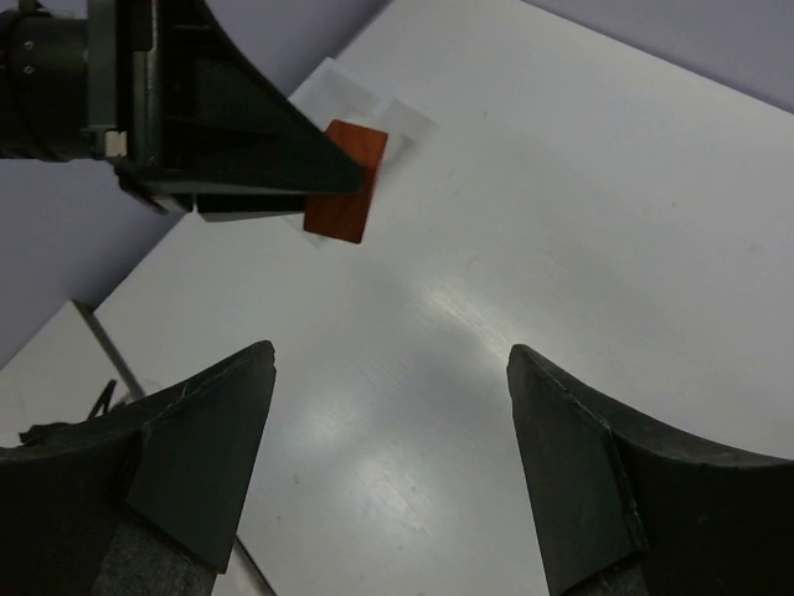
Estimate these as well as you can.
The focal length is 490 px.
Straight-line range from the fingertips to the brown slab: 99 millimeters.
